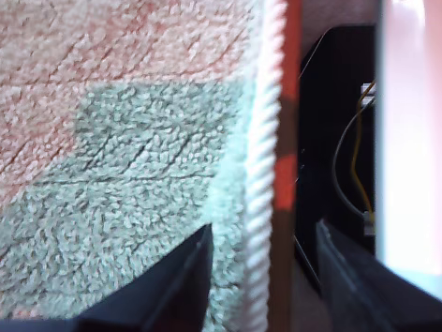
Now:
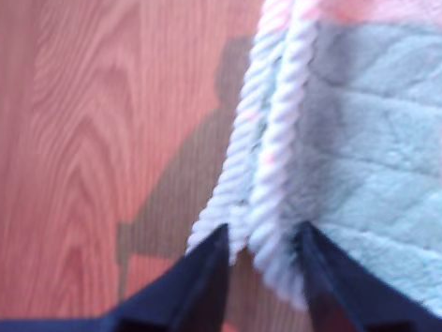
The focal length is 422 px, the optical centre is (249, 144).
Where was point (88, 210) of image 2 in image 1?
out of view
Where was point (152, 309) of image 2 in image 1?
on the gripper
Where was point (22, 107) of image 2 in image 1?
out of view
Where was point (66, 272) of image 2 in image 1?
out of view
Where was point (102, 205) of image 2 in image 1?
out of view
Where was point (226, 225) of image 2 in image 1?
on the gripper
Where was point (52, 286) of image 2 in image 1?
out of view
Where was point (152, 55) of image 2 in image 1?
out of view
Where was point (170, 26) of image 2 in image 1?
out of view
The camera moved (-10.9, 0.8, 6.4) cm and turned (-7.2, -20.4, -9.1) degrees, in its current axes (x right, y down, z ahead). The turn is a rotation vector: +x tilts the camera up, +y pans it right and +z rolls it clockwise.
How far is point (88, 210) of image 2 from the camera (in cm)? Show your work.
In image 1: out of view, so can't triangulate
Estimated depth ≈ 20.6 cm
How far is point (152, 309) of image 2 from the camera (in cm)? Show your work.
In image 1: it moves with the camera, so can't triangulate
Estimated depth ≈ 8.4 cm
